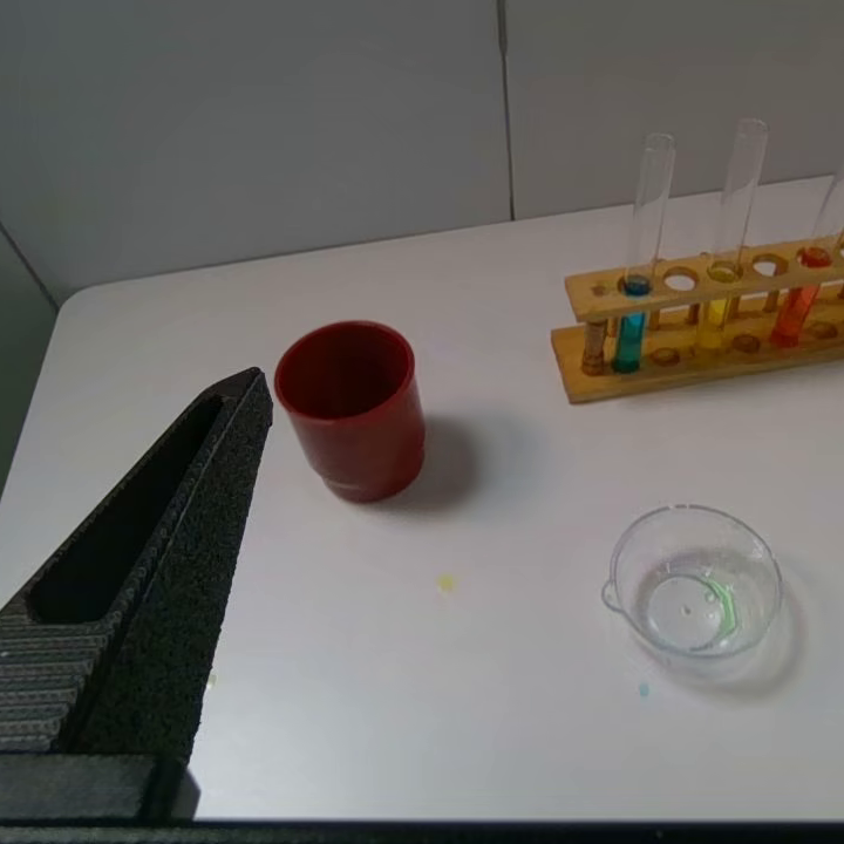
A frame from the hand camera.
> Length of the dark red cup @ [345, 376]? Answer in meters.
0.111 m.
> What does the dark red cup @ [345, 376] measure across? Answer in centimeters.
7.2 cm.
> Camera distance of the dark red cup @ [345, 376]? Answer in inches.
19.1 in.
